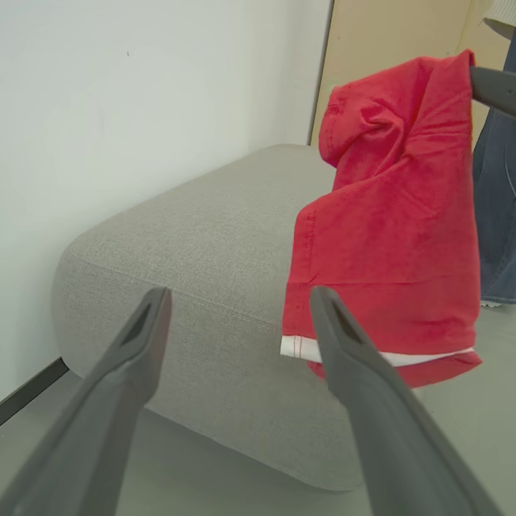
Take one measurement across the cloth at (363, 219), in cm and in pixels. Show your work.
Physical size ≈ 12.8 cm
Opposite edges: (297, 220), (473, 219)
Size in pixels = sqrt((473 - 297)^2 + (220 - 219)^2) = 176 px
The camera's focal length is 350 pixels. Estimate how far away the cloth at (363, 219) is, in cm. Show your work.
Distance = focal length * physical size / size in pixels = 350 * 12.8 / 176 = 25.5 cm
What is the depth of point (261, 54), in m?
1.031
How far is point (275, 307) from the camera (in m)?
0.422
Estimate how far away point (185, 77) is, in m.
0.767
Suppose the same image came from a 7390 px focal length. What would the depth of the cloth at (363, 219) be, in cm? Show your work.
Distance = focal length * physical size / size in pixels = 7390 * 12.8 / 176 = 537.5 cm
